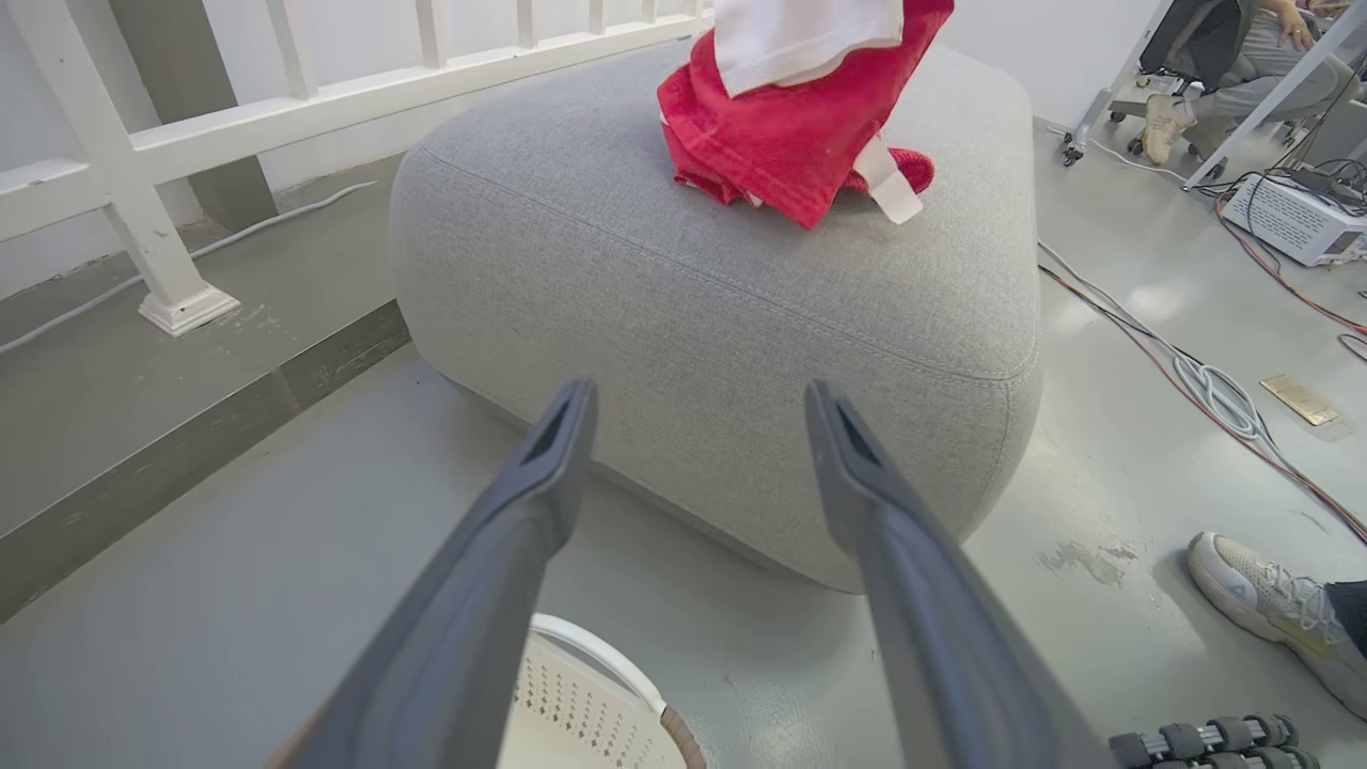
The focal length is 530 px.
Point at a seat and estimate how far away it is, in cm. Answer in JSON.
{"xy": [641, 299], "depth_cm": 35.2}
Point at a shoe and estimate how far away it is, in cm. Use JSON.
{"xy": [1260, 598], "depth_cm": 57.4}
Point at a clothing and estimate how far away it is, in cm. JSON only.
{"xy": [790, 140], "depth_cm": 32.4}
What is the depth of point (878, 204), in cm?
38.5
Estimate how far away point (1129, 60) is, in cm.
151.0
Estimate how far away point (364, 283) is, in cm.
63.5
